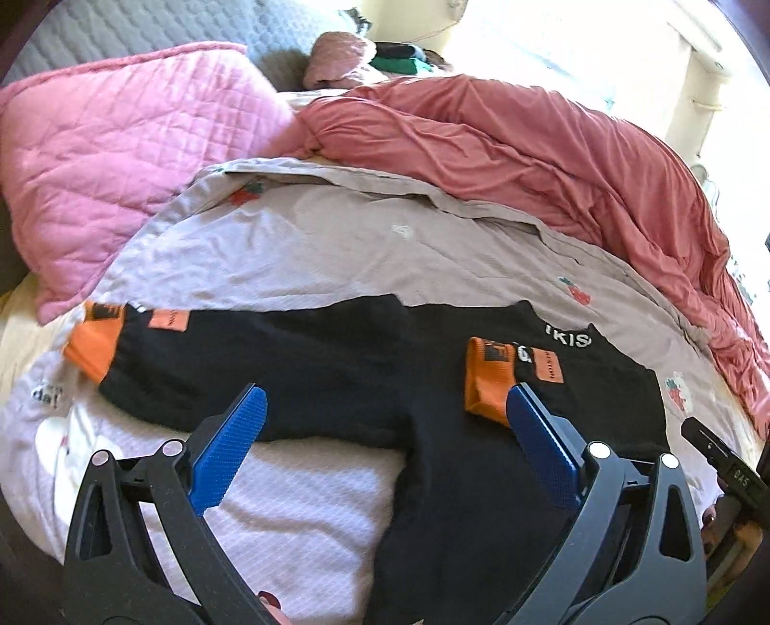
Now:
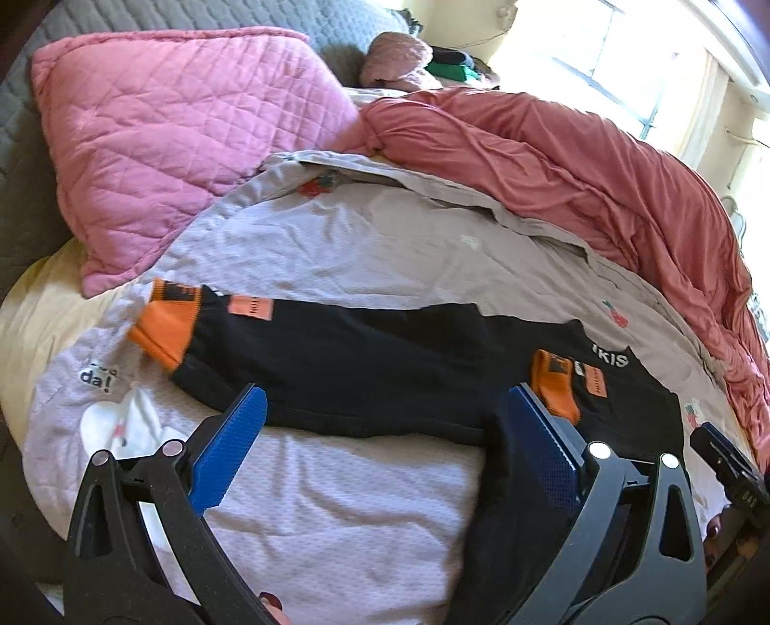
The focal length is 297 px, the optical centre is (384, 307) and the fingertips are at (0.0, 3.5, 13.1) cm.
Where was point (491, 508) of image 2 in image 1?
[405, 518]
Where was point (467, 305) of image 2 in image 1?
[384, 296]
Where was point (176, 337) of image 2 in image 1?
[102, 353]
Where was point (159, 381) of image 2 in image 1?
[91, 395]
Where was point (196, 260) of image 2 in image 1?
[127, 280]
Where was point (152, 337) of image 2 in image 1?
[82, 355]
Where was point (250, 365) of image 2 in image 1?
[165, 374]
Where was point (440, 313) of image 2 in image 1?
[353, 308]
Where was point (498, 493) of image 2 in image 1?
[411, 500]
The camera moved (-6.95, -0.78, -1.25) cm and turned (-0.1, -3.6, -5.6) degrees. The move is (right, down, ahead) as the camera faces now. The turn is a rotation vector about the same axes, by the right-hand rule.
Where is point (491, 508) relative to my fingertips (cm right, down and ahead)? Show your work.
In image 1: (405, 518)
Lens distortion: too large to triangulate
Depth ≈ 17.5 cm
Right of the camera ≈ 8.0 cm
Down from the camera ≈ 15.2 cm
Offset = (right, down, depth) - fingertips = (8.0, 15.2, 17.5) - (0.0, 3.5, 13.1) = (8.0, 11.7, 4.4) cm
Between the fingers? no
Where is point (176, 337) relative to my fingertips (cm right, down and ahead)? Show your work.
In image 1: (102, 353)
Lens distortion: too large to triangulate
Depth ≈ 19.3 cm
Right of the camera ≈ -16.5 cm
Down from the camera ≈ 2.4 cm
Offset = (right, down, depth) - fingertips = (-16.5, 2.4, 19.3) - (0.0, 3.5, 13.1) = (-16.5, -1.1, 6.2) cm
Between the fingers? no
